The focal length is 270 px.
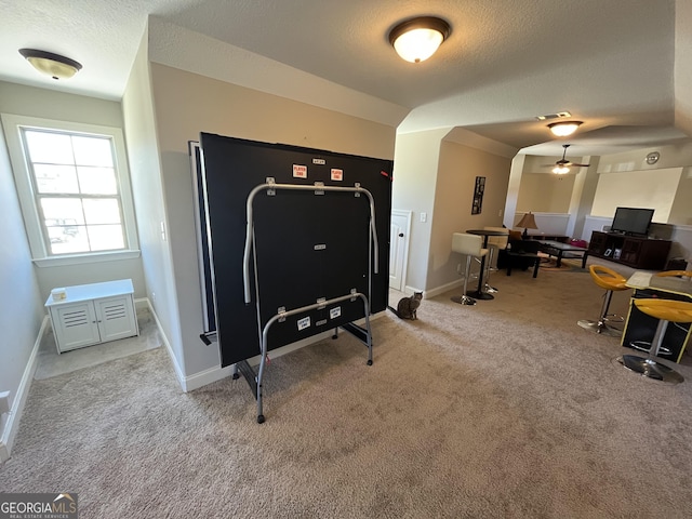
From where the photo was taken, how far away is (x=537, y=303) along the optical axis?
13.2 feet

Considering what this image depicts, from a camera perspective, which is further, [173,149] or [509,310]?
[509,310]

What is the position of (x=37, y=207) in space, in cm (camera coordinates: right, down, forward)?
(-324, -55, 284)

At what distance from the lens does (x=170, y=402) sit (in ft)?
6.50

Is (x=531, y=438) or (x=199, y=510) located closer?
(x=199, y=510)

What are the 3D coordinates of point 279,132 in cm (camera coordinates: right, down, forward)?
(-53, -102, 217)

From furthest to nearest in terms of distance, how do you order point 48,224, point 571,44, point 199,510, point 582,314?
point 582,314
point 48,224
point 571,44
point 199,510

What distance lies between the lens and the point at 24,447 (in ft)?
5.28

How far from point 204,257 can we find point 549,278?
6.00 meters

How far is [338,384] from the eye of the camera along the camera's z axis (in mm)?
2207

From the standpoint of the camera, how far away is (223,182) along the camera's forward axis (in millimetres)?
1600

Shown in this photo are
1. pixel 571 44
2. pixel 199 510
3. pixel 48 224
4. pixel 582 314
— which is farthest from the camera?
pixel 582 314

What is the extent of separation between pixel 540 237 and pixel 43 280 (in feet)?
32.3

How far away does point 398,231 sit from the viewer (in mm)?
4363

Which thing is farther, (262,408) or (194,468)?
(262,408)

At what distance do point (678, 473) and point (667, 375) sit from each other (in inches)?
49.3

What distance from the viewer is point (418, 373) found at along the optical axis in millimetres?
2375

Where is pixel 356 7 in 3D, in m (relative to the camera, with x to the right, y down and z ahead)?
(0.05, -1.29, 1.38)

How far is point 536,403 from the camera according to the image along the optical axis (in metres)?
2.05

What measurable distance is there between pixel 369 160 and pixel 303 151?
60 cm

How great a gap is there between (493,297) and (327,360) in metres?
2.97

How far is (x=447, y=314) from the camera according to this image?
361 cm

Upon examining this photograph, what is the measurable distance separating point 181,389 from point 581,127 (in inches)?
203
